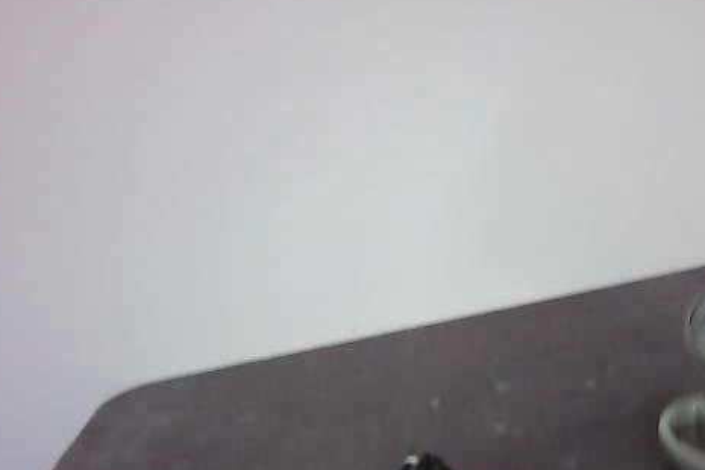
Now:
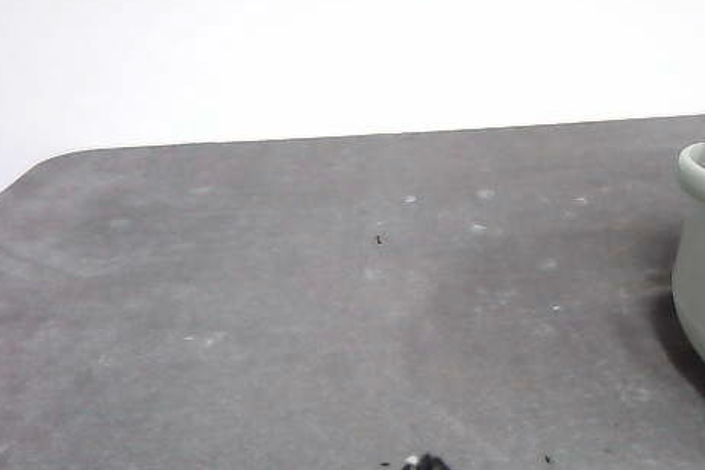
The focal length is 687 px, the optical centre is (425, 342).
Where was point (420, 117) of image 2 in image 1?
[434, 310]
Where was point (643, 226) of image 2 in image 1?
[651, 408]
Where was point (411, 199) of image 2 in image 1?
[436, 402]
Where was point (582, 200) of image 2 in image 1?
[592, 385]
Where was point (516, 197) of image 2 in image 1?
[531, 389]
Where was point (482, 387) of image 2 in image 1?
out of view
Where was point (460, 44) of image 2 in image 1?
[460, 246]
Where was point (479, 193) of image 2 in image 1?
[497, 387]
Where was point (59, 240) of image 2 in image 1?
out of view
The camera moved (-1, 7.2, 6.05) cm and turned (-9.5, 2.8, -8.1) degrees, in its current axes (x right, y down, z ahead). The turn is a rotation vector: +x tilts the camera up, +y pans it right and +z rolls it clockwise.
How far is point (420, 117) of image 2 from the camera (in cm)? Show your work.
Match in image 1: (434, 310)
Lens distortion: small
With the camera's turn undone = (434, 310) rotated by (9.5, -2.8, 8.1) degrees = (413, 193)
Disparity in y = 193 - 117 = 76 px
Pixels from centre = 193 - 342 = -149 px
Depth = (focal length × move down - pixels from centre × move ahead) / disparity = (687 × 7.2 - (-149) × 6.05) / 76 = (4946.4 - (-901.45)) / 76 = 5847.85 / 76 = 76.9 cm
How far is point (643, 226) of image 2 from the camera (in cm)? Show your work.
Match in image 1: (651, 408)
Lens distortion: small
With the camera's turn undone = (651, 408) rotated by (9.5, -2.8, 8.1) degrees = (610, 322)
Disparity in y = 322 - 226 = 96 px
Pixels from centre = 322 - 342 = -20 px
Depth = (focal length × move down - pixels from centre × move ahead) / disparity = (687 × 7.2 - (-20) × 6.05) / 96 = (4946.4 - (-121)) / 96 = 5067.4 / 96 = 52.8 cm
